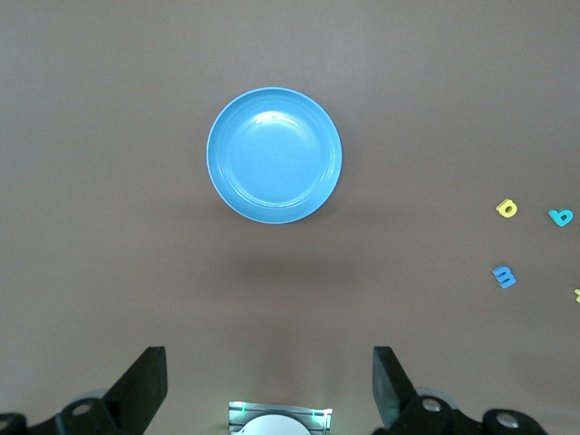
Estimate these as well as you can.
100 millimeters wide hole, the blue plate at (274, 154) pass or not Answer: No
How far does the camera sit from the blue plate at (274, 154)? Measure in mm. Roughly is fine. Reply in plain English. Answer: It's roughly 527 millimeters from the lens.
